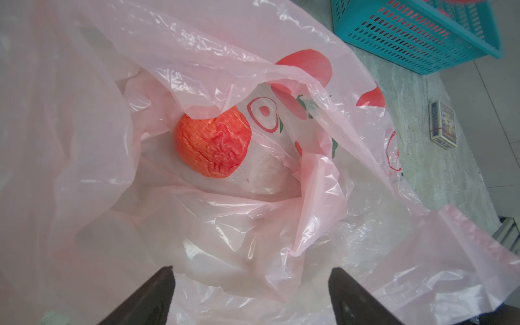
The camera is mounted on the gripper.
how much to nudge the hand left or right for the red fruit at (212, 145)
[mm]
left: 35mm

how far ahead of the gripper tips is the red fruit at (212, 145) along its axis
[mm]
about 83mm

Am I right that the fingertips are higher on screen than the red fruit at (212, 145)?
no

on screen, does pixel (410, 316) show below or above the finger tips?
below

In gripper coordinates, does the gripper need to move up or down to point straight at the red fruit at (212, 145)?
up

